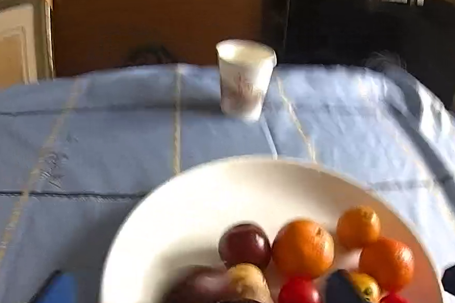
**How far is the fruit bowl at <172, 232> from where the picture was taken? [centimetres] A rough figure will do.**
25 centimetres or so.

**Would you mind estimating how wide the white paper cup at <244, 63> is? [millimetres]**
Looks like 62 millimetres.

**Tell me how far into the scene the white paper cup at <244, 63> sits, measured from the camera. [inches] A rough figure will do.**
About 14 inches.

